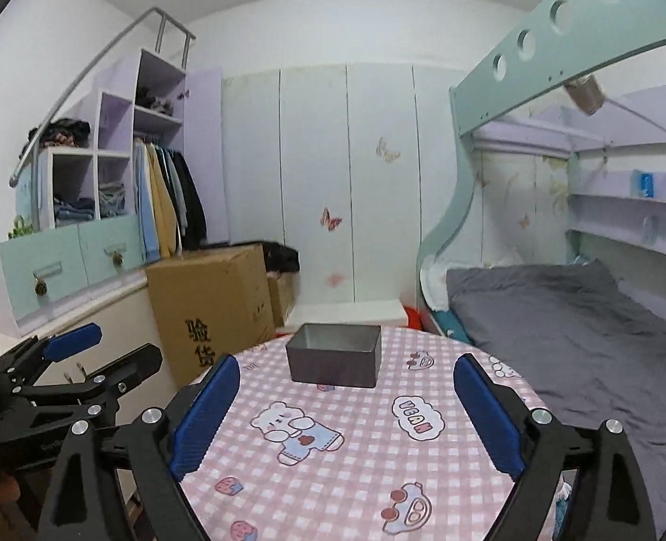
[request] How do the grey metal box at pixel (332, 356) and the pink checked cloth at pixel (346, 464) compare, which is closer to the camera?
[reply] pink checked cloth
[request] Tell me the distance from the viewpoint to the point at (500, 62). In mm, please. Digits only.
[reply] 815
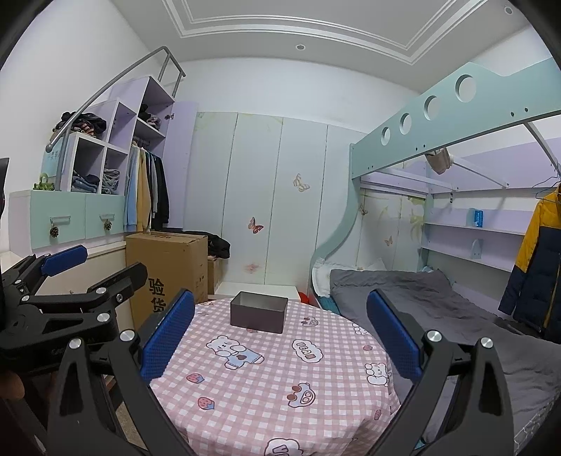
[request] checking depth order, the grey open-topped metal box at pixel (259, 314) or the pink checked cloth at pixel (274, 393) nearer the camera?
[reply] pink checked cloth
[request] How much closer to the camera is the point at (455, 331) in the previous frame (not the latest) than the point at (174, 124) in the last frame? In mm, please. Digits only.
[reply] 428
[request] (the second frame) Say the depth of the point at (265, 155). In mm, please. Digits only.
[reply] 1733
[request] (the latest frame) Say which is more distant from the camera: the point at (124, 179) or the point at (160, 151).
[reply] point at (160, 151)
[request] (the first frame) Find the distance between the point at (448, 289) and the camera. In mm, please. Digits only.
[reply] 1381
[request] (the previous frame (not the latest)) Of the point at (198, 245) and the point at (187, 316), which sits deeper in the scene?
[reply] point at (198, 245)
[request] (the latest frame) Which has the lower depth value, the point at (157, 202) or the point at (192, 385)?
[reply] point at (192, 385)
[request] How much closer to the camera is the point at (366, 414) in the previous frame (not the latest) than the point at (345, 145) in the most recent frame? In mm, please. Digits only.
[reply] 1400
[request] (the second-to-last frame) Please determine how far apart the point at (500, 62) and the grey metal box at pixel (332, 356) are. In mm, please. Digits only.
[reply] 1263
